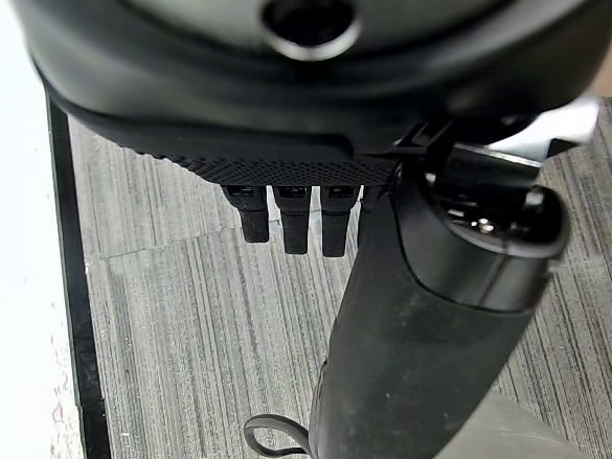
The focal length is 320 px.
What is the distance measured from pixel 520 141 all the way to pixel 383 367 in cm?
4.8

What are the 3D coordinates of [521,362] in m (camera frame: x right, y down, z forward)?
(0.353, 0.217, 0.498)

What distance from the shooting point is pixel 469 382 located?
5.8 centimetres

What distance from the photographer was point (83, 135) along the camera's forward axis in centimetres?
73.6

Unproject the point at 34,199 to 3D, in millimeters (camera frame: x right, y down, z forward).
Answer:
(-509, -56, 634)

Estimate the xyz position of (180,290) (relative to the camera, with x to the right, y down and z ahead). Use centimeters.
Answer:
(-24.1, 11.8, 63.1)

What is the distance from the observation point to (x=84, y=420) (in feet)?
1.948

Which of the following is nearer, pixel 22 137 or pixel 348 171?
pixel 348 171

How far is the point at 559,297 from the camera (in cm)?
50.3

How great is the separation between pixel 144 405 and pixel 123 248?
0.997 feet

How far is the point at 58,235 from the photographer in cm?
66.0

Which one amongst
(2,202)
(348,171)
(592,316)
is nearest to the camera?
(348,171)

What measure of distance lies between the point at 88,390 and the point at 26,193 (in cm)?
38.3

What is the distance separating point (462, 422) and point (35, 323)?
72.4cm

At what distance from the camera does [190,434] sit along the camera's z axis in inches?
22.83

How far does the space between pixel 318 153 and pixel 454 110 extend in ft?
0.079

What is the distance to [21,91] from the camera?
66.8 centimetres

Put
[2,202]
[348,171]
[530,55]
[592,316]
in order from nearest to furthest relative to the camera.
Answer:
[530,55], [348,171], [592,316], [2,202]

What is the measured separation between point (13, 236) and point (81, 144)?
9.82 inches

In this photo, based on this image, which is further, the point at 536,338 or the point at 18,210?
the point at 18,210

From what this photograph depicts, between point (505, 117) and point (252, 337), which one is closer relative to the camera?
point (505, 117)

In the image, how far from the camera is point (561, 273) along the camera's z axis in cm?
50.8

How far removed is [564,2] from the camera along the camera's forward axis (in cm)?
3.9
